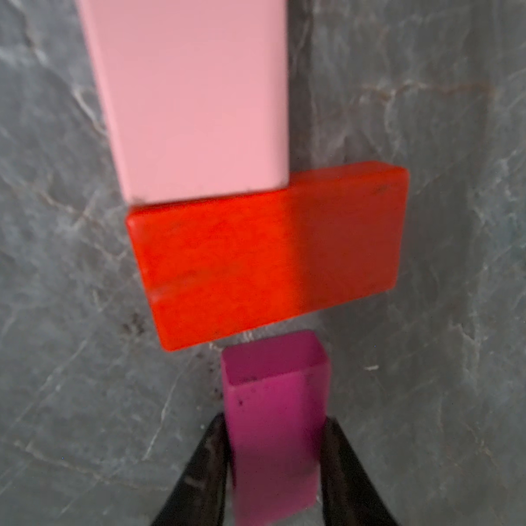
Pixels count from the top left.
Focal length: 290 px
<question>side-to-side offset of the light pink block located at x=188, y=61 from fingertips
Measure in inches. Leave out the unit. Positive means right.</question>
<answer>-0.5</answer>
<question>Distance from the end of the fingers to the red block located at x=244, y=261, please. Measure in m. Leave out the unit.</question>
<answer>0.063</answer>
